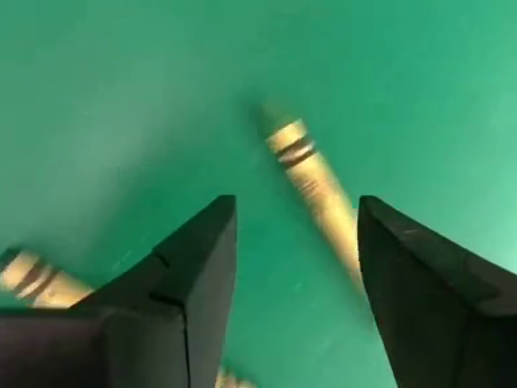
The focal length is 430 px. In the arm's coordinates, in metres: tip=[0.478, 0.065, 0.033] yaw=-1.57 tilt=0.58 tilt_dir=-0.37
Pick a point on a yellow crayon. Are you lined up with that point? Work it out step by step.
Yellow crayon: at (314, 192)
Going straight down, the gripper lands at: (277, 220)
Error right in the image ≈ 0.013 m
Error up in the image ≈ 0.009 m
Image right, in the arm's axes = (cos(yaw), sin(yaw)) = (cos(-1.57), sin(-1.57)) = (0.001, -1.000)
Image up, in the arm's axes = (-sin(yaw), cos(yaw)) = (1.000, 0.001)
Move = error right × image right + error up × image up = 0.013 × (0.001, -1.000) + 0.009 × (1.000, 0.001) = (0.009, -0.013) m
Target = tip + move = (0.478, 0.065) + (0.009, -0.013) = (0.487, 0.052) m
Length of the move = √(0.009² + (-0.013)²) = 0.016 m
Lined up (within 0.02 m)? 0.016 < 0.02, so yes
